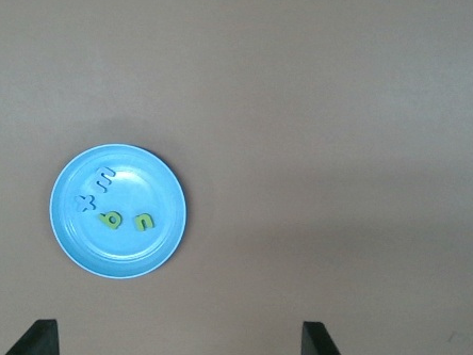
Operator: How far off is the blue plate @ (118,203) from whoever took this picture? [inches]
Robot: 24.3 in
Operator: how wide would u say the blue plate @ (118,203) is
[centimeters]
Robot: 19.8 cm
